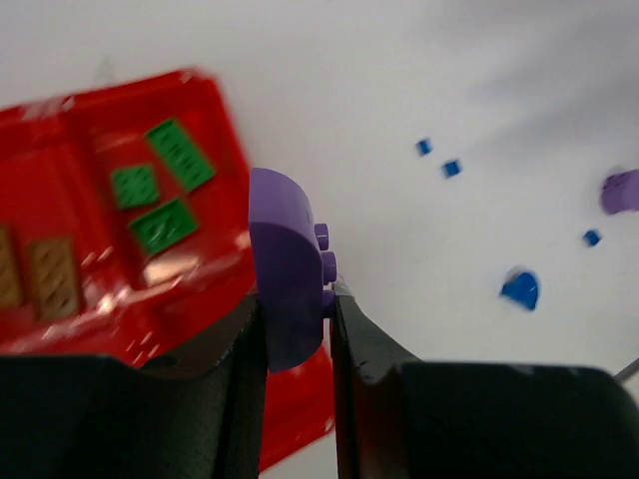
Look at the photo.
From the camera, how far is the purple lego at [294, 269]? Tell me briefly. Roughly 4 in.
